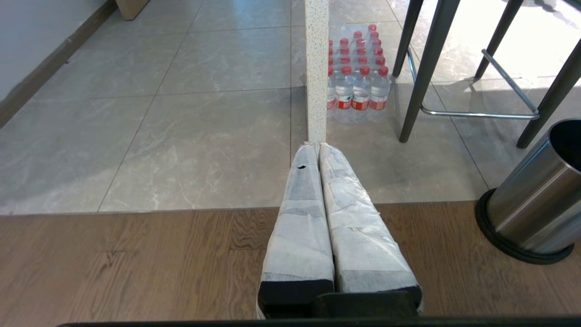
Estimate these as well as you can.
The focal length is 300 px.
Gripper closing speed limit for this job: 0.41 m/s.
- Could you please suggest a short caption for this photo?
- Gripper above a tiled and wooden floor
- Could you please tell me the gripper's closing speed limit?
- 0.41 m/s
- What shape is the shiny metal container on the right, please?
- It is roughly cylindrical with a round, open top.
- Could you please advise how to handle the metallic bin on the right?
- Keep it upright and avoid tipping it
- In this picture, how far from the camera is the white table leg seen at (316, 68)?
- 55.5 centimetres
